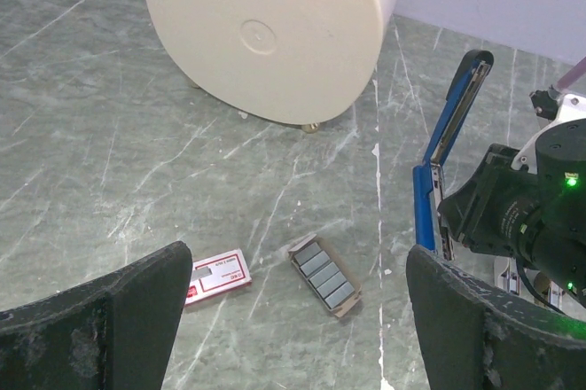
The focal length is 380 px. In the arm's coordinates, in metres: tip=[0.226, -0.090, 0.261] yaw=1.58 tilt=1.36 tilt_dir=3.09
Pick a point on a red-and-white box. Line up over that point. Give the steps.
Red-and-white box: at (221, 275)
Spot straight below the gripper: (235, 338)
Offset right in the picture: about -0.021 m
Offset up in the picture: about 0.057 m
Picture right, in the arm's axes = (cos(yaw), sin(yaw)) = (cos(1.58), sin(1.58)) = (-0.009, 1.000)
Picture up, in the arm's axes = (-sin(yaw), cos(yaw)) = (-1.000, -0.009)
Move = offset right * picture right + offset up * picture up = -0.021 * (-0.009, 1.000) + 0.057 * (-1.000, -0.009) = (-0.057, -0.022) m
Target = tip + move = (0.226, -0.090) + (-0.057, -0.022) = (0.169, -0.112) m
Length of the move = sqrt((-0.057)^2 + (-0.022)^2) = 0.061 m
Lined up to begin with (within 0.02 m)? 0.061 >= 0.02, so no
